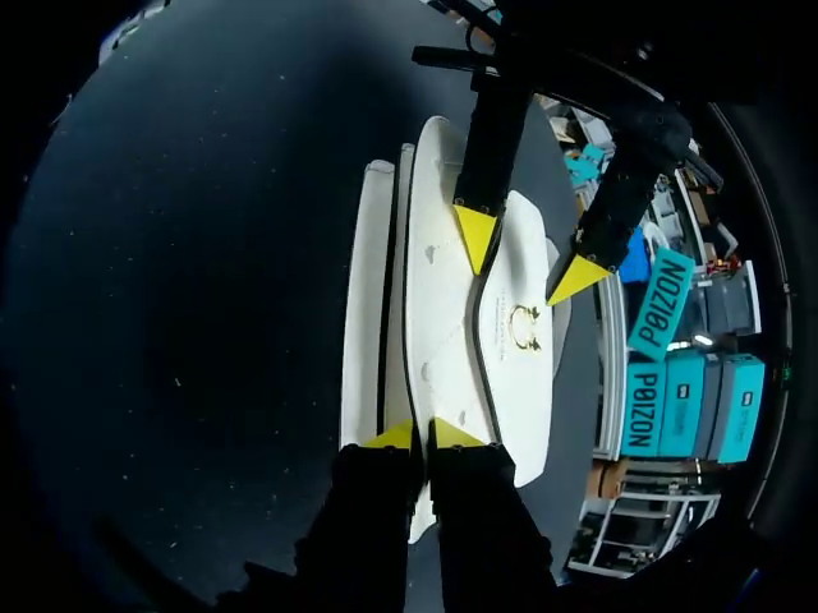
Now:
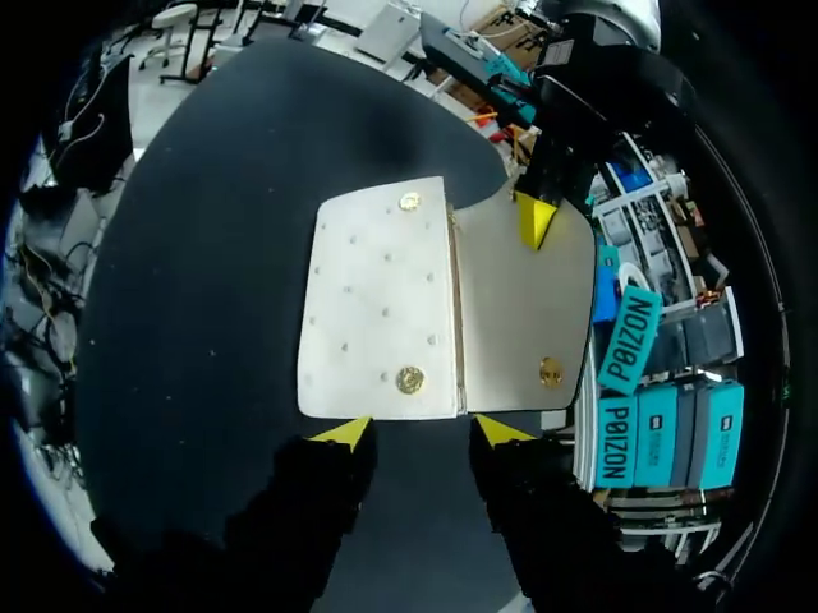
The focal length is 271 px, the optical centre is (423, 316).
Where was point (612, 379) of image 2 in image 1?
[643, 344]
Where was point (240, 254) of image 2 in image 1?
[224, 174]
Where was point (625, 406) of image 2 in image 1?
[654, 373]
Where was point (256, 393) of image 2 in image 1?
[278, 443]
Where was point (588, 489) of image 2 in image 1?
[614, 457]
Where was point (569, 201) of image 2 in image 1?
moved
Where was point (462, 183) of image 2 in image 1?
hidden
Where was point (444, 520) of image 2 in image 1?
hidden
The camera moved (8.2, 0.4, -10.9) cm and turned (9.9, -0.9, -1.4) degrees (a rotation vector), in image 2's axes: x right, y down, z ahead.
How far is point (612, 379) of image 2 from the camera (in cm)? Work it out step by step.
Match in image 1: (643, 344)
Lens distortion: too large to triangulate
Estimated depth ≈ 72.3 cm
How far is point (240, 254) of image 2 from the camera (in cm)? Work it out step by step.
Match in image 1: (224, 174)
Lens distortion: too large to triangulate
Estimated depth ≈ 21.3 cm
